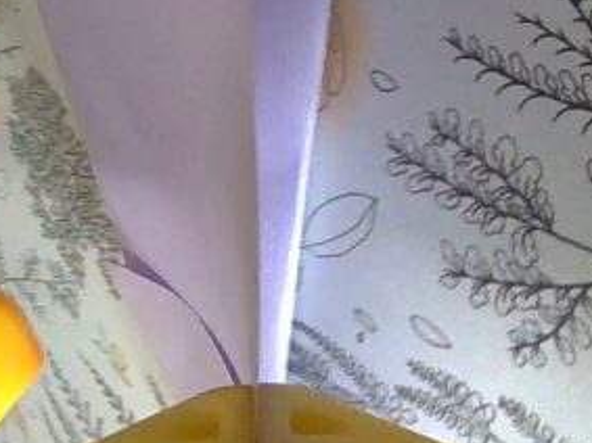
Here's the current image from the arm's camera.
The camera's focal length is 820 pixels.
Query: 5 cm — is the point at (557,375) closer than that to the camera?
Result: No
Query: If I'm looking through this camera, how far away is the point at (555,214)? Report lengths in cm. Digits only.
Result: 10
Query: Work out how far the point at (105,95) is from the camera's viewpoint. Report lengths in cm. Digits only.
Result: 16
